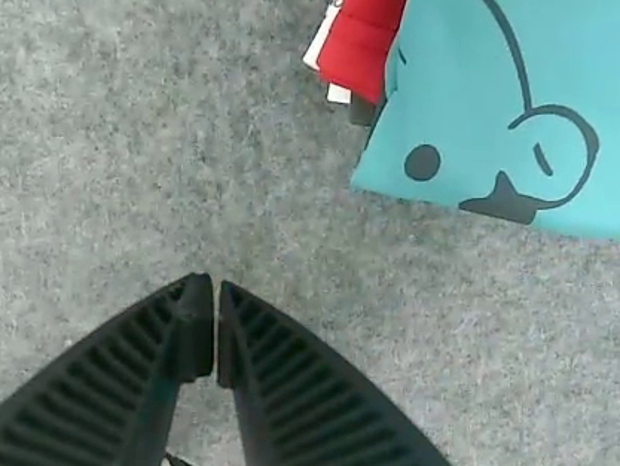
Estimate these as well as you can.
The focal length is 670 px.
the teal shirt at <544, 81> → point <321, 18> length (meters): 0.08
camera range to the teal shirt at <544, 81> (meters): 0.18
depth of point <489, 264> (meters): 0.27
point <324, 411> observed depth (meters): 0.10
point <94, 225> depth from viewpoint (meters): 0.24
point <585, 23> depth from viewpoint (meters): 0.18
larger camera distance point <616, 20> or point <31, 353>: point <31, 353>
